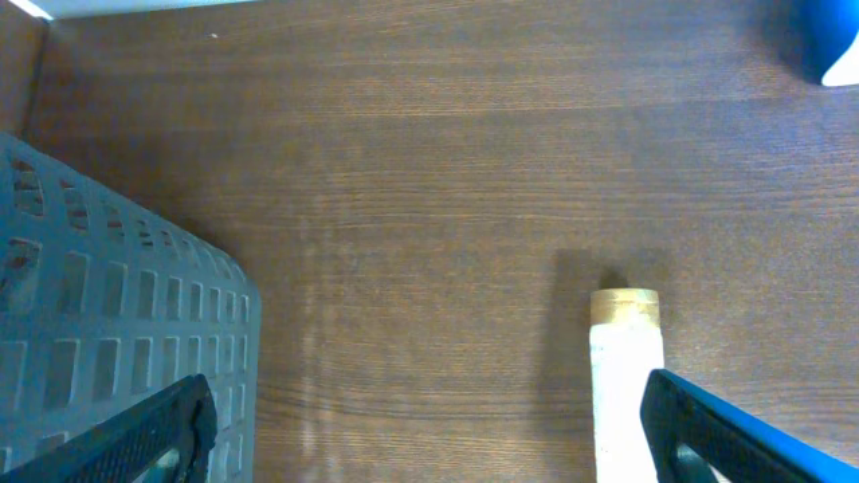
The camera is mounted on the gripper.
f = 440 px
Determine the axial distance between the fingertips and the grey slotted basket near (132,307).
112 mm

do i go right to grab the grey slotted basket? (yes/no)
no

